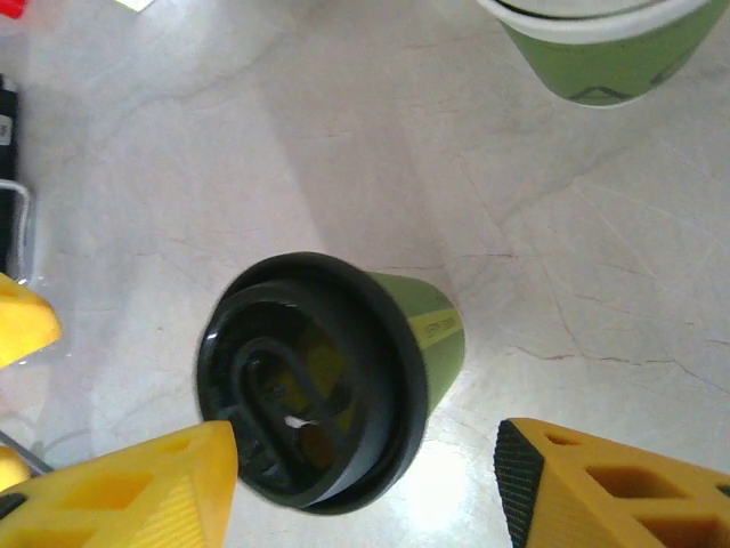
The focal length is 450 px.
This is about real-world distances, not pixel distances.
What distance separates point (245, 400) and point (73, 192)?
35.4 cm

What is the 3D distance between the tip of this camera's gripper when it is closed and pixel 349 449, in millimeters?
37

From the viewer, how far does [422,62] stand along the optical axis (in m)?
0.24

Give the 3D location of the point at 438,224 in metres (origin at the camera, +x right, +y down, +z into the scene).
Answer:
(0.042, -0.027, 0.240)

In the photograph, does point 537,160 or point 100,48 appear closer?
point 537,160

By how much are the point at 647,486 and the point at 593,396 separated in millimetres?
155

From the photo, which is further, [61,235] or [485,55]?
[61,235]

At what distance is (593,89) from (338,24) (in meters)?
0.16

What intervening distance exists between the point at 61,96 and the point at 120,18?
0.328 feet

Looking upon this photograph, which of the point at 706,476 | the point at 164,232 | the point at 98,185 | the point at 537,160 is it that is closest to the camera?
the point at 706,476

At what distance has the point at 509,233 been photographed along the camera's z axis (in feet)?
0.73

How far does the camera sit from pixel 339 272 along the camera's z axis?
0.14 m

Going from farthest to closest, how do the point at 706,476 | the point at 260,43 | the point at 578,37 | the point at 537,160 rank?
1. the point at 260,43
2. the point at 537,160
3. the point at 578,37
4. the point at 706,476

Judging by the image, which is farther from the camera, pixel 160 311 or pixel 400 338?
pixel 160 311

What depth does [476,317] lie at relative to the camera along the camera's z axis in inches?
9.14

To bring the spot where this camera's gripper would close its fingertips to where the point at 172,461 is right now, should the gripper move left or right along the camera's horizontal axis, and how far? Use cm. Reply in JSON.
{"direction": "left", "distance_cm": 3.2}

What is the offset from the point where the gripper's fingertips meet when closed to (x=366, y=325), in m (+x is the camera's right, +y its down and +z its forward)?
(0.001, -0.020, 0.042)

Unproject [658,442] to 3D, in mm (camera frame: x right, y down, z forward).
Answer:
(132, 73, 196)

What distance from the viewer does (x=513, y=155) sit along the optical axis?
0.22 metres

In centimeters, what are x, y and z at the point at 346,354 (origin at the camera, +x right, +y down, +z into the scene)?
(-0.4, 2.3, 12.9)

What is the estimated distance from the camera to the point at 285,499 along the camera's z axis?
136mm

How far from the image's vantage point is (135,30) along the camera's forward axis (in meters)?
0.35

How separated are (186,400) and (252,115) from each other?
0.700 ft

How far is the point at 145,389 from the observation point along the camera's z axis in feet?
1.18

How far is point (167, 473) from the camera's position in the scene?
0.225 feet

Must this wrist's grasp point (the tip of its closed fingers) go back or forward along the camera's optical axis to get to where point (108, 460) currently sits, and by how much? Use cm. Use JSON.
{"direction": "back", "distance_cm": 2.0}

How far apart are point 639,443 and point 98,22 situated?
0.48 m
